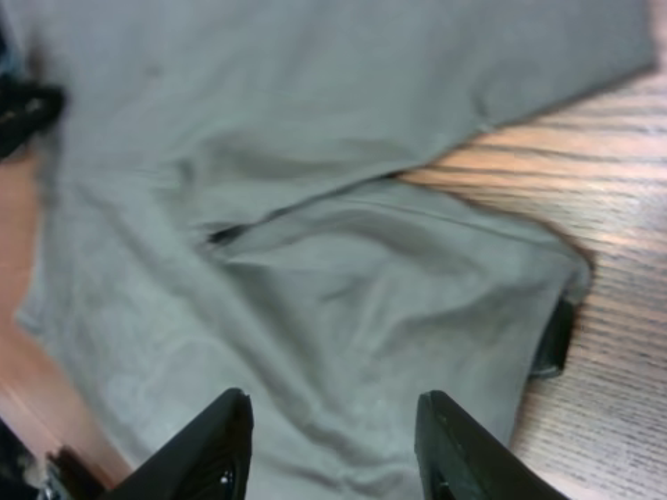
### Find the grey fabric and give the pixel.
(309,278)

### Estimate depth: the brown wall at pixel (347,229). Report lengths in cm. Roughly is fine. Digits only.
not found

